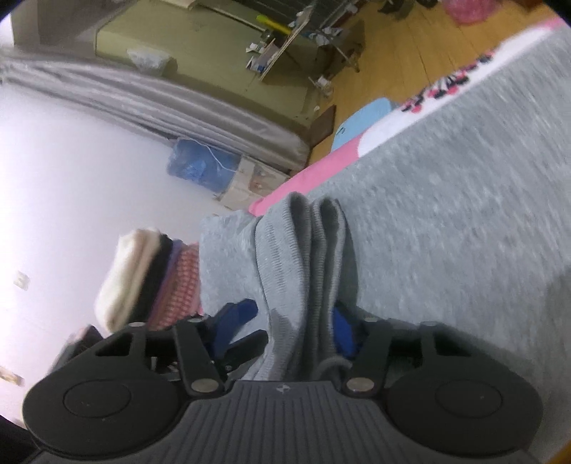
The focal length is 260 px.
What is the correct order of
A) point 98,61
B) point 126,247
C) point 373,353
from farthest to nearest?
point 98,61 → point 126,247 → point 373,353

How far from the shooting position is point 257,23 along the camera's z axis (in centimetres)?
163.0

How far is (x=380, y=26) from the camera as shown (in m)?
1.280

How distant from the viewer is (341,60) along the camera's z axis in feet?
5.330

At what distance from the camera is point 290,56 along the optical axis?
1690 mm

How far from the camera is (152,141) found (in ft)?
4.593

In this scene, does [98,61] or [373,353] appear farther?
[98,61]

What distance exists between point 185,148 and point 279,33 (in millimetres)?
912

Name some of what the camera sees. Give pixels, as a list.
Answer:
- sweatshirt (445, 214)

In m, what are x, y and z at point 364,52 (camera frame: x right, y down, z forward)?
(0.526, -1.260, 1.376)

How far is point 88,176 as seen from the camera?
1.201 metres

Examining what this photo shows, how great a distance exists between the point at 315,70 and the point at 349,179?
2.091 m

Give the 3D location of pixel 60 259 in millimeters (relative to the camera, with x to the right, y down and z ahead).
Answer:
(-1196, 75, 1087)

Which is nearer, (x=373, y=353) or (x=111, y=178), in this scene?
(x=373, y=353)

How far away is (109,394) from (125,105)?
160.4 centimetres

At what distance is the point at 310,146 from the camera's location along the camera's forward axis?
5.050ft

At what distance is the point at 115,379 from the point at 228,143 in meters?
1.488

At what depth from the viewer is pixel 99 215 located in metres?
1.226
